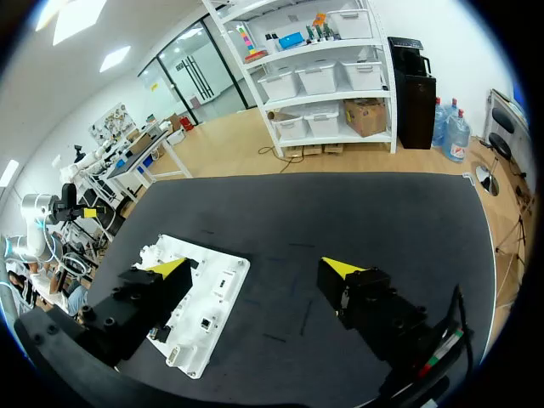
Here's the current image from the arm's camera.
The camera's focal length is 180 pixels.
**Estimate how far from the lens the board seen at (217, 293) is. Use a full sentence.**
The depth at the board seen at (217, 293) is 0.8 feet.

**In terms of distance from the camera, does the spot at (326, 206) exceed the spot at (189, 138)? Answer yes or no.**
no

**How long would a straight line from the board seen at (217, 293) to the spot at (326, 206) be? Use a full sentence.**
The real-world distance between the board seen at (217, 293) and the spot at (326, 206) is approximately 0.8 feet.

